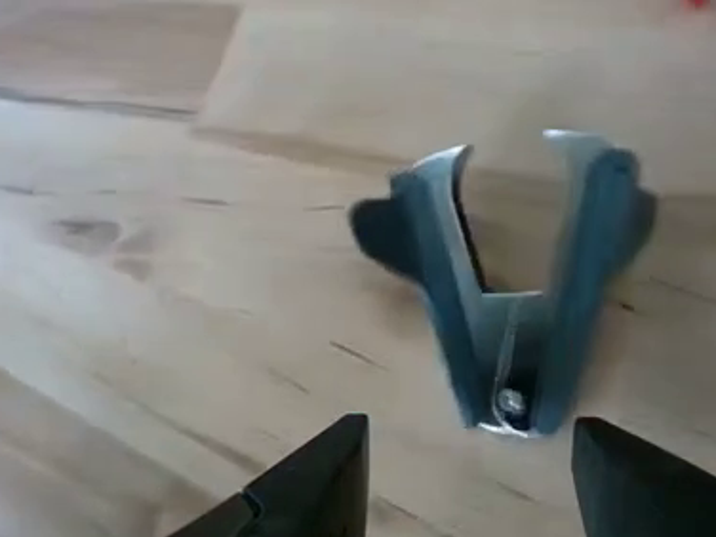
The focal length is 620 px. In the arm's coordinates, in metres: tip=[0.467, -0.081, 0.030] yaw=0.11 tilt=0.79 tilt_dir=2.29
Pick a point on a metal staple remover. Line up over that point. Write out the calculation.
Metal staple remover: at (515, 334)
Where the gripper would land: (522, 464)
Error right in the image ≈ 0.005 m
Error up in the image ≈ 0.023 m
Image right, in the arm's axes = (cos(yaw), sin(yaw)) = (cos(0.11), sin(0.11)) = (0.994, 0.110)
Image up, in the arm's axes = (-sin(yaw), cos(yaw)) = (-0.110, 0.994)
Move = error right · image right + error up · image up = 0.005 · (0.994, 0.110) + 0.023 · (-0.110, 0.994) = (0.002, 0.023) m
Target = tip + move = (0.467, -0.081) + (0.002, 0.023) = (0.469, -0.058) m
Distance to move = √(0.002² + 0.023²) = 0.023 m
Lined up to begin with (within 0.02 m)? 0.023 ≥ 0.02, so no
